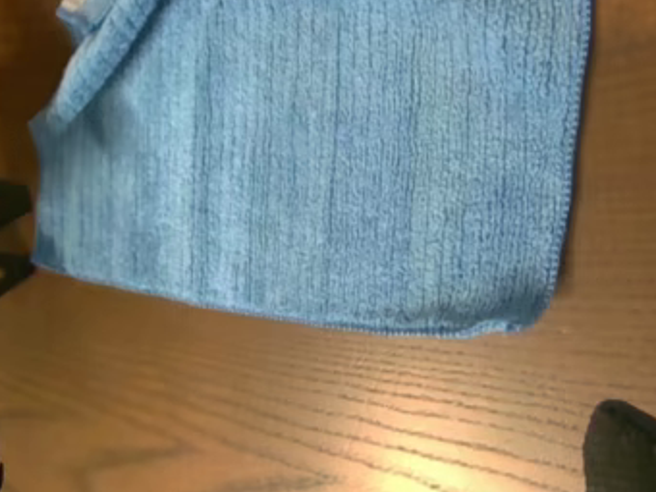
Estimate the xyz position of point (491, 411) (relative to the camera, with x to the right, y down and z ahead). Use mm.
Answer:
(63, 65, 253)

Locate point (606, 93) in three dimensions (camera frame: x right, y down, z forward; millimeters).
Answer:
(97, -54, 225)

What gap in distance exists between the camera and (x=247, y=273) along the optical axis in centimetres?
30.4

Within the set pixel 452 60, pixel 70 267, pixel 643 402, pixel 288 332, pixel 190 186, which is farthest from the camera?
pixel 70 267

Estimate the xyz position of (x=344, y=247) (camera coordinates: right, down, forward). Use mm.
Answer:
(7, 1, 276)

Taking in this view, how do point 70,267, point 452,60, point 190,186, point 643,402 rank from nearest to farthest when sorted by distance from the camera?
point 643,402 < point 452,60 < point 190,186 < point 70,267

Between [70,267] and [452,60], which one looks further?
[70,267]

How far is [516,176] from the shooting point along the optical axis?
24.0cm

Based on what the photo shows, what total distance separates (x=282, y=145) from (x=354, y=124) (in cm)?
3.8

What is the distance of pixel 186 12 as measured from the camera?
0.31 meters

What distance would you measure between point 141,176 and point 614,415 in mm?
293

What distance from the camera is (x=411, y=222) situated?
26.0cm

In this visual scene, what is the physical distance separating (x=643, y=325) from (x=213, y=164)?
19.9 cm

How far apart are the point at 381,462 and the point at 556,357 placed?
0.293 feet

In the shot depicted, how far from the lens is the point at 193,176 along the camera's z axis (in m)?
0.32

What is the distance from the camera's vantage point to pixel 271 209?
29.4cm

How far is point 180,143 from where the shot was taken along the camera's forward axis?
32.2cm

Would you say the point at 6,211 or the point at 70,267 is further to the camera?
the point at 70,267

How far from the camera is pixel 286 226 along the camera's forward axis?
29.0 cm

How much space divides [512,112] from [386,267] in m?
0.08

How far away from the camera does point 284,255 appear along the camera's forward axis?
29.1 centimetres

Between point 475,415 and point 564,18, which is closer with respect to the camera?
point 564,18

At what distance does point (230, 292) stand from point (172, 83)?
114mm
